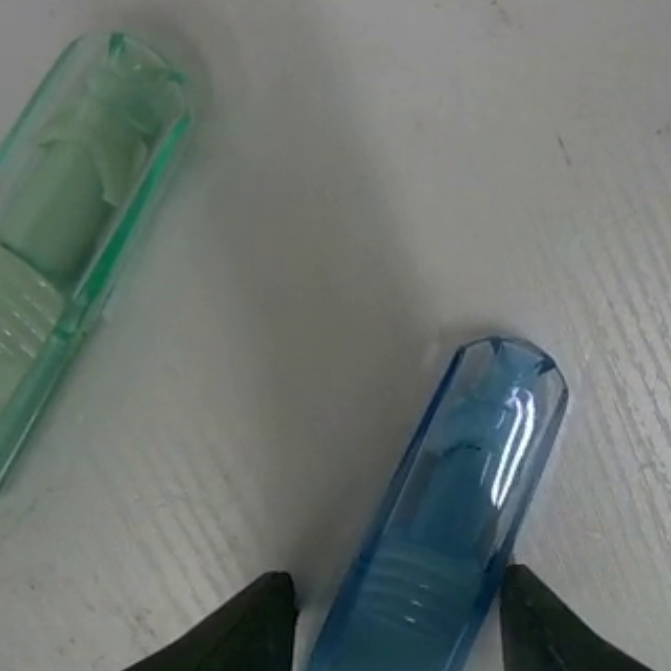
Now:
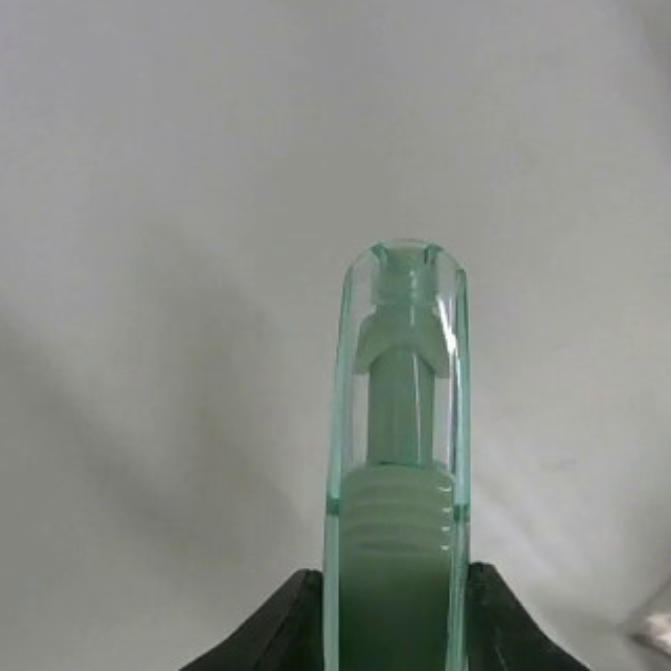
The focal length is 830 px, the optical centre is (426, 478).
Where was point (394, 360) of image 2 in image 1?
moved
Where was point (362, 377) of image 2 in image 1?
moved
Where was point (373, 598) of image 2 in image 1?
moved
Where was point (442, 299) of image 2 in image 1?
moved
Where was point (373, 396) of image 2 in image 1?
moved
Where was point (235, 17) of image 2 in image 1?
out of view
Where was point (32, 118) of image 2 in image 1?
out of view
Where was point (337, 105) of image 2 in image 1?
out of view
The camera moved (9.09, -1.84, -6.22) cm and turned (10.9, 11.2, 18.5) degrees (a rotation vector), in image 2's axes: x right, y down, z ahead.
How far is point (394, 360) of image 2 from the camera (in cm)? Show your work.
Same point in image 1: it moved, so can't triangulate
Depth by eye: about 13.4 cm
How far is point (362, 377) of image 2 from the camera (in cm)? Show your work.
Same point in image 1: it moved, so can't triangulate
Depth by eye: about 13.8 cm
